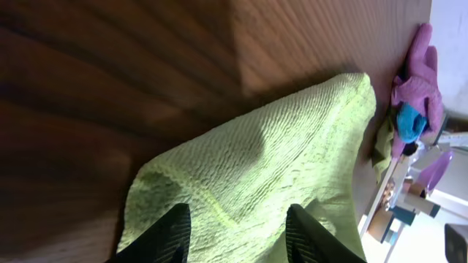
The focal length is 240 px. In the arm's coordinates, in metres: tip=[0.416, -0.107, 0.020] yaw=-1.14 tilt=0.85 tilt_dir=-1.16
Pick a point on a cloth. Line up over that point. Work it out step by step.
Cloth: pixel (270, 161)
Going straight down, the gripper lands at: (216, 204)
Error right in the image: about 0.037 m
Error up in the image: about 0.004 m
Image right, in the arm's axes = (cos(yaw), sin(yaw)) = (cos(-1.14), sin(-1.14)) = (0.418, -0.909)
Image up, in the arm's axes = (-sin(yaw), cos(yaw)) = (0.909, 0.418)
Move = error right * image right + error up * image up = 0.037 * (0.418, -0.909) + 0.004 * (0.909, 0.418) = (0.019, -0.032) m
Goal = tip + move = (0.416, -0.107) + (0.019, -0.032) = (0.435, -0.139) m
Distance to move = sqrt(0.019^2 + (-0.032)^2) = 0.037 m
Lined up before the move (within 0.02 m)? 0.037 >= 0.02, so no
